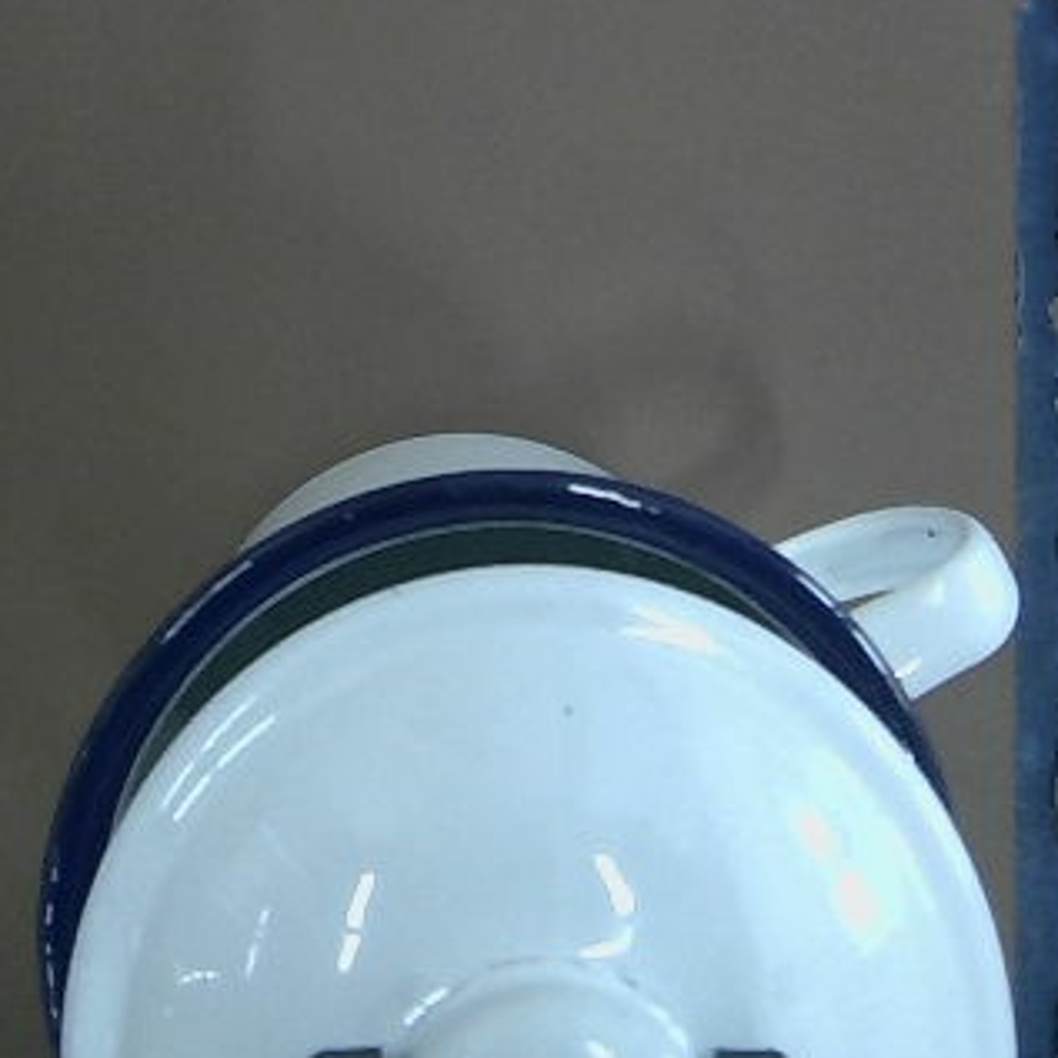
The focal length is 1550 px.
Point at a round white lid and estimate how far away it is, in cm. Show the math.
Position in the image: (562, 772)
Edges: (115, 831), (956, 831)
Apparent size = 956 - 115 = 841 px
Real size ≈ 9.2 cm
Depth = focal length × real size / apparent size = 1550 × 9.2 / 841 = 17.0 cm
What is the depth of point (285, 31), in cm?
28.5
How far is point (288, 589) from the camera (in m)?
0.189
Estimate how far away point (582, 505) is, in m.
0.195
